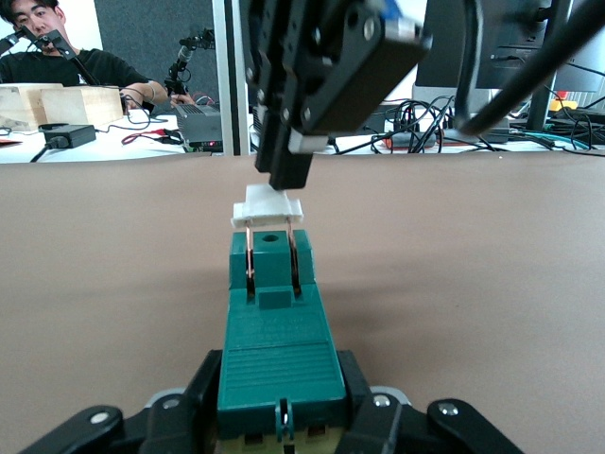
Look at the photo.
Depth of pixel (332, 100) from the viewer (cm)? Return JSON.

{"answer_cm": 14.4}

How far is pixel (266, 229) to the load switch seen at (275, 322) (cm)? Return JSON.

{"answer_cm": 6.3}

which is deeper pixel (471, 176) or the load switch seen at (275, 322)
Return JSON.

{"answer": "pixel (471, 176)"}

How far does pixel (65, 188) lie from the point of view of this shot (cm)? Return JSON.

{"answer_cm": 41.6}

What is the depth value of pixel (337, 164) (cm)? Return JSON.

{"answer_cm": 53.8}

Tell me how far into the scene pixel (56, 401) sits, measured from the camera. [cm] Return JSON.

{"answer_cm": 14.8}

